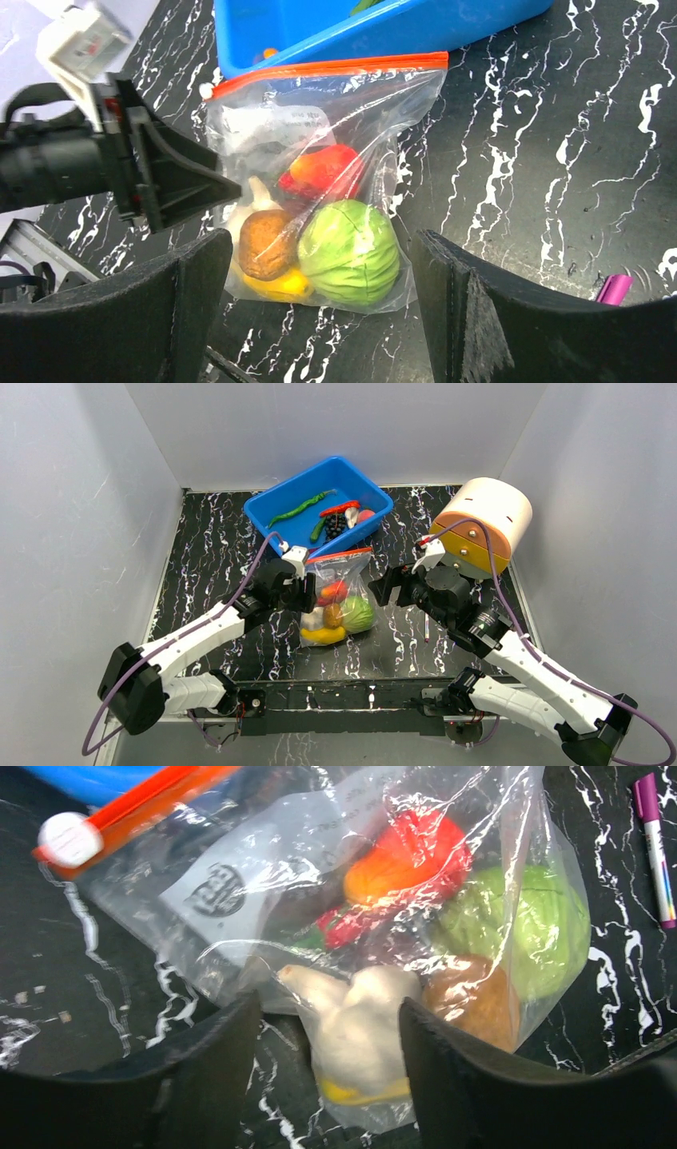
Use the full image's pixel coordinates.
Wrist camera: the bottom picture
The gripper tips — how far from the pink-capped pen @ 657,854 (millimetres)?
Measured from the fingertips, the pink-capped pen @ 657,854 is 360 millimetres away.

